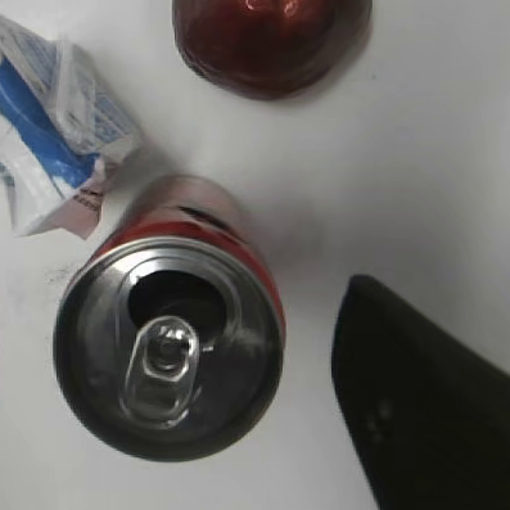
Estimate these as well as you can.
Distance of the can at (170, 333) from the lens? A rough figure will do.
about 15 cm

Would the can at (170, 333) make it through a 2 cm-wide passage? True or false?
false

